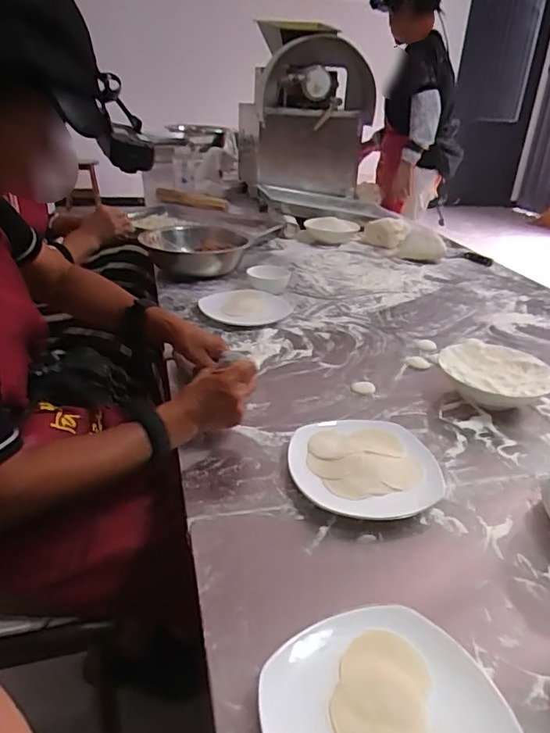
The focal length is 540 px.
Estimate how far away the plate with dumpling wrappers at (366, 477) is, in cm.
67.9
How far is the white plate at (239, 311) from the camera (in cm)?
116.4
